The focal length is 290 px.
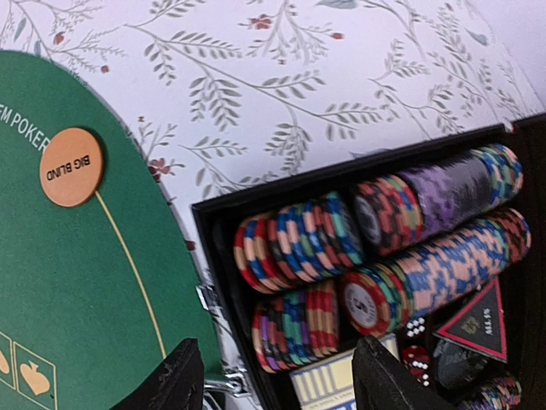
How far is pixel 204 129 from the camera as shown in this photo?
0.527ft

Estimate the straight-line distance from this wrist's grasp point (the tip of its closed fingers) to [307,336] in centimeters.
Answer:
3.7

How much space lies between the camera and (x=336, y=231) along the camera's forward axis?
0.127m

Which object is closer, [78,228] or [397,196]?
[397,196]

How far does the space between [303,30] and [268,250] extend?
141 millimetres

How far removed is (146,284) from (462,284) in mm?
179

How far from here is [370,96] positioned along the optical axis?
0.171m

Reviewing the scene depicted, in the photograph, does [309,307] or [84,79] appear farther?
[84,79]

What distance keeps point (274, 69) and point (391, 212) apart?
10.8cm

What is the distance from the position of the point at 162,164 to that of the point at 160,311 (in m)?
0.086

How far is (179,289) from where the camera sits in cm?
15.7

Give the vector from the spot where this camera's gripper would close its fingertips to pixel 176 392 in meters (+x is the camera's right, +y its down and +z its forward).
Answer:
(-0.030, 0.003, -0.024)

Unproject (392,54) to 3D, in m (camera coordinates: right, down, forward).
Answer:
(0.082, -0.104, 0.173)

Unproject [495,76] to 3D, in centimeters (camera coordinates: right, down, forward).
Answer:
(19.0, -10.9, 18.5)

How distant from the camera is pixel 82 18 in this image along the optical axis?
0.491ft

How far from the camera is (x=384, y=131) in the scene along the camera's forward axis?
0.565 feet

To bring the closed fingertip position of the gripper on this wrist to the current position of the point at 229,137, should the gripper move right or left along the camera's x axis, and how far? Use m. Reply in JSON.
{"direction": "left", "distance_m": 0.027}

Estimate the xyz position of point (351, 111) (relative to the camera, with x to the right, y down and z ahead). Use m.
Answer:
(0.048, -0.057, 0.170)

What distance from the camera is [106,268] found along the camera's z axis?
15.2 centimetres

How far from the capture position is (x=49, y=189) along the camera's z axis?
0.144m

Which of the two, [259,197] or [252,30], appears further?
[252,30]

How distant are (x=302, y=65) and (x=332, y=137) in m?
0.049

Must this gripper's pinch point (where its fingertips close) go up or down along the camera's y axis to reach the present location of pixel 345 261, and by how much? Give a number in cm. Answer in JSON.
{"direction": "up", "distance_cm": 2.6}

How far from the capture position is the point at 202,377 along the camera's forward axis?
96mm

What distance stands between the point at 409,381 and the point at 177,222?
0.138 metres
